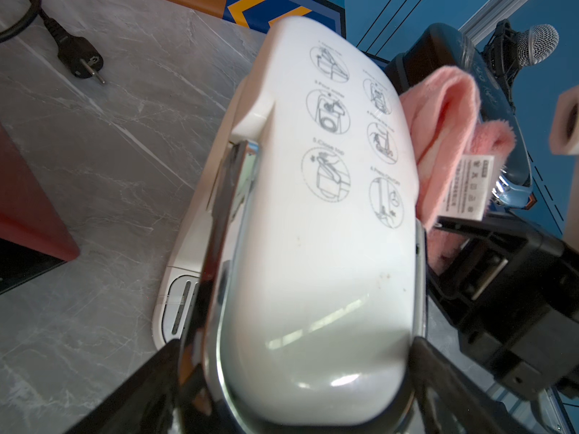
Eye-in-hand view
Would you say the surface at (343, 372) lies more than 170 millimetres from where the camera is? no
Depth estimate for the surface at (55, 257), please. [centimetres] 23.2
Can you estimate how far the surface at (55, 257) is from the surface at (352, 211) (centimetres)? 28.1
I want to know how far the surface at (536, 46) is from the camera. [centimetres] 34.2
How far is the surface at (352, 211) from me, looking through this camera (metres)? 0.090
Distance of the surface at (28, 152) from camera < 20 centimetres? no
